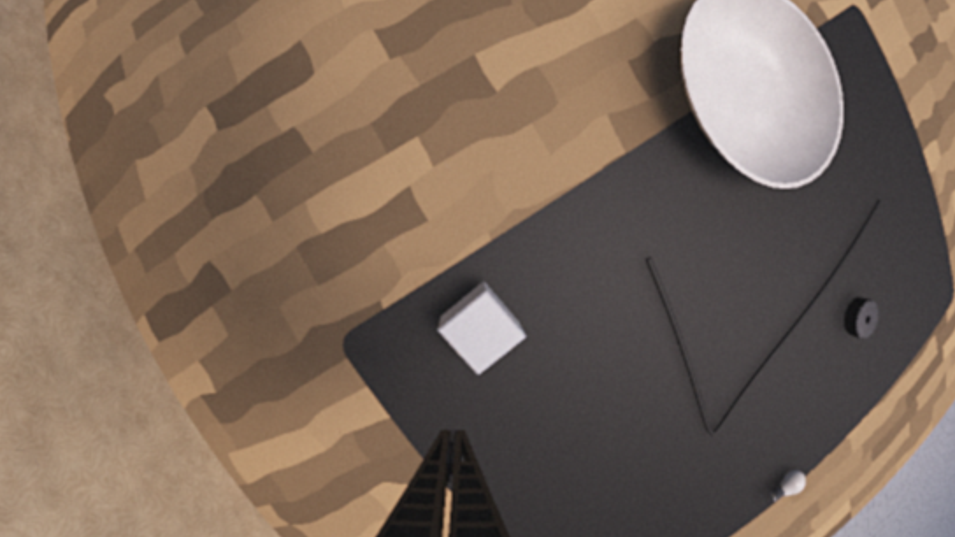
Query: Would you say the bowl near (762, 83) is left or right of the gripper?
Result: Right, I think.
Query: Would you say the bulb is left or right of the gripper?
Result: Right, I think.
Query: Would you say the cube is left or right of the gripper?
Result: Right, I think.
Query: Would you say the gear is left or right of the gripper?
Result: Right, I think.
